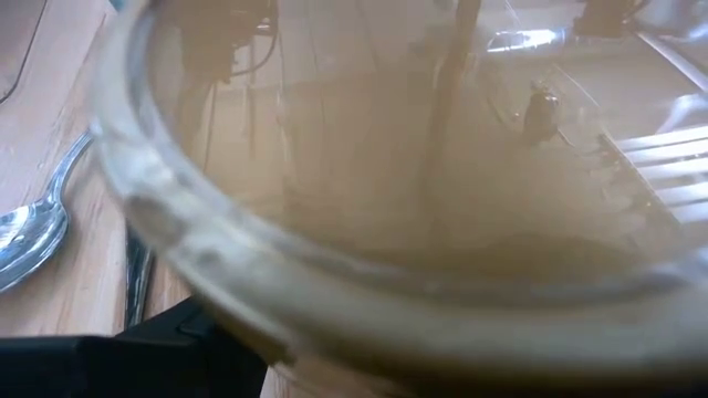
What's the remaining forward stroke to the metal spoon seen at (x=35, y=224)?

About 2.8 cm.

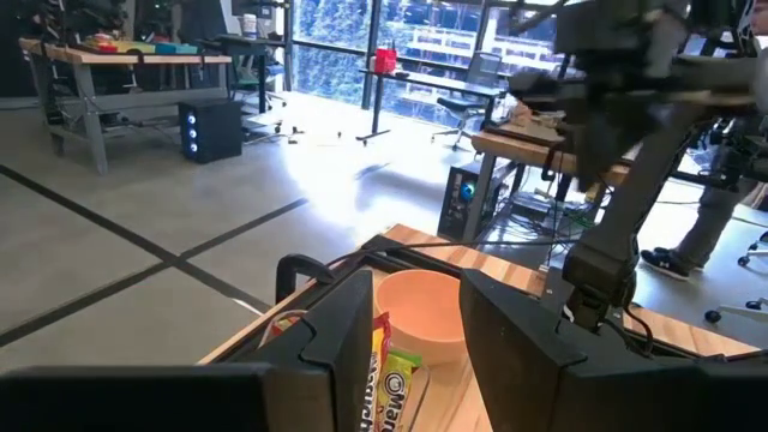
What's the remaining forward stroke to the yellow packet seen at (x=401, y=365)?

About 20.3 cm.

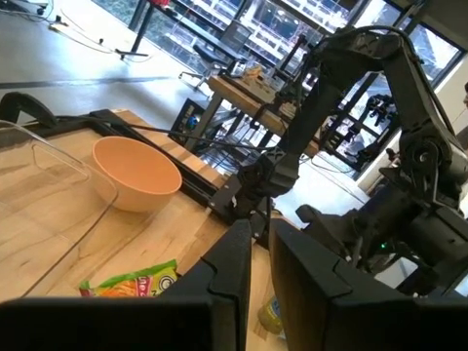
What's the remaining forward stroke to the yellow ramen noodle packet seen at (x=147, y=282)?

About 20.8 cm.

